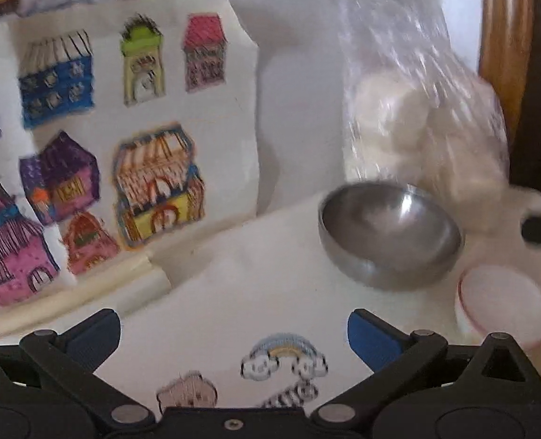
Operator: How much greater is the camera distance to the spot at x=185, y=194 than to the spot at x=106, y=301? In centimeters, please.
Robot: 6.1
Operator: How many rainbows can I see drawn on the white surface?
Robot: Just one
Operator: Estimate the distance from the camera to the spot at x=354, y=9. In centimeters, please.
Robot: 29.1
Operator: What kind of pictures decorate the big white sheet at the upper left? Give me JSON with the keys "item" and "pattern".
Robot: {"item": "white sheet", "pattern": "colourful drawings of little houses or shops"}
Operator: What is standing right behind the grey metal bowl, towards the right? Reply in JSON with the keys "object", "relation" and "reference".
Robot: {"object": "clear plastic bag with pale contents", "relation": "behind", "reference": "grey metal bowl"}
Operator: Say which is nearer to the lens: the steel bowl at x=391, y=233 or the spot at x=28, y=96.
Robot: spot at x=28, y=96
